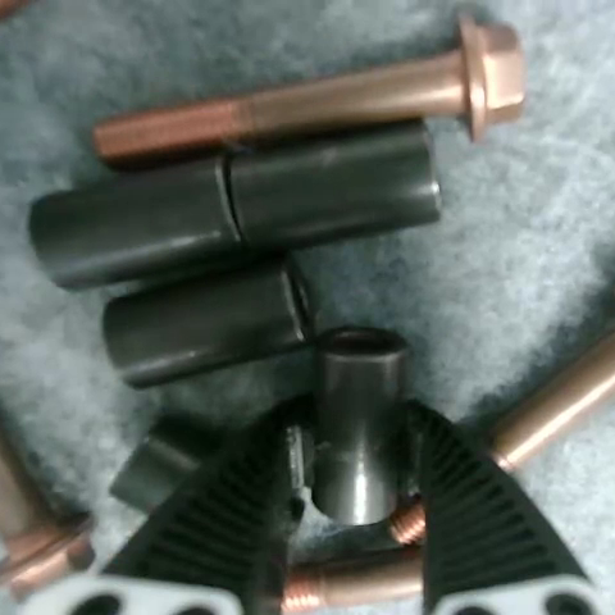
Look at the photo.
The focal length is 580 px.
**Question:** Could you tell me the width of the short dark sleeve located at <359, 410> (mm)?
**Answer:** Approximately 16 millimetres

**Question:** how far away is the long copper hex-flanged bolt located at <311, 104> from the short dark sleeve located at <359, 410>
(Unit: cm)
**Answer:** Approximately 5.1 centimetres

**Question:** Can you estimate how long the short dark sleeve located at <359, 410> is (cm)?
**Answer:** Approximately 3.6 centimetres

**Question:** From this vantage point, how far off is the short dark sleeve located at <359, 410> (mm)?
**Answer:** Approximately 99 millimetres

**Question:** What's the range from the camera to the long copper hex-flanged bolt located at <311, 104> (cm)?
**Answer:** Approximately 9.4 centimetres

